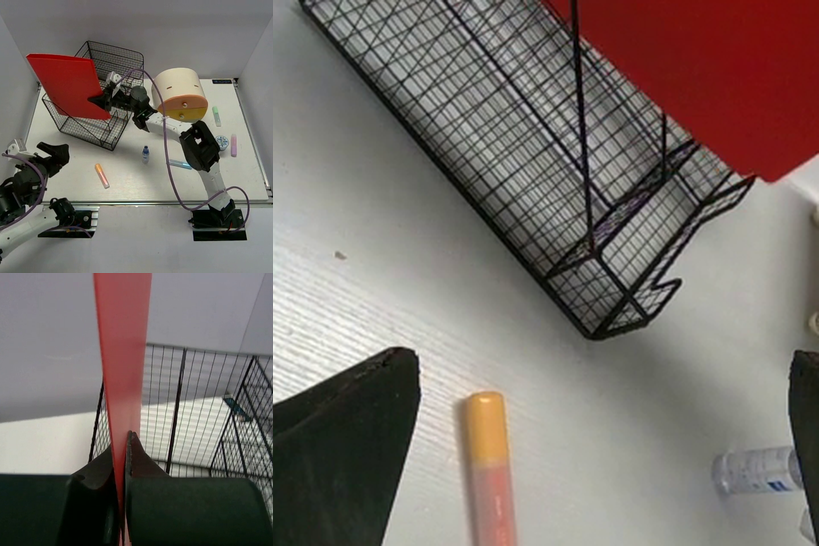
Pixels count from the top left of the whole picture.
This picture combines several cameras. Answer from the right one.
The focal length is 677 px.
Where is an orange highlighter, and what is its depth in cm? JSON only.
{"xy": [488, 493], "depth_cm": 40.2}
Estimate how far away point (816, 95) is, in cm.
33.2
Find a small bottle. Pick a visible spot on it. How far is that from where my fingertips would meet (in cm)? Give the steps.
Where the fingertips would meet: at (599, 360), depth ≈ 14.9 cm
Small bottle: at (757, 471), depth ≈ 49.4 cm
Ahead = object depth - fingertip depth = 49.4 - 14.9 = 34.5 cm
Right of the fingertips ≈ 10.4 cm
Down from the fingertips ≈ 12.0 cm
Total distance = √(ahead² + right² + down²) = √(34.5² + 10.4² + 12.0²) = 38.0 cm
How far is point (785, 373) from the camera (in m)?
0.62
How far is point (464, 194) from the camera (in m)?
0.46
